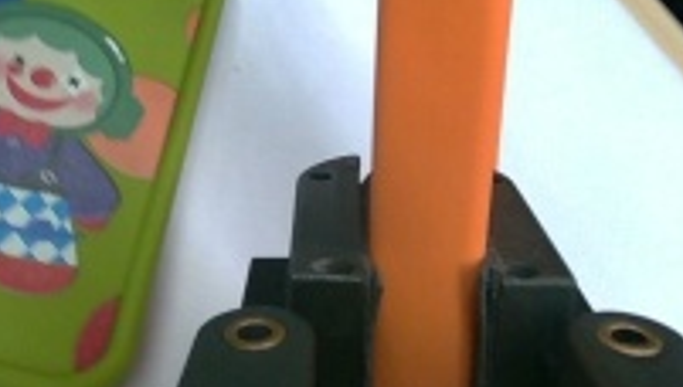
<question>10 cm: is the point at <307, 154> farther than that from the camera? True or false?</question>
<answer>true</answer>
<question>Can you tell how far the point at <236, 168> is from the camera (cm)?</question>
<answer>Looks like 19.9 cm.</answer>
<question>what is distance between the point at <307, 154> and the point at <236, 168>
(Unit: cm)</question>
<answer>I'd say 2.5 cm.</answer>
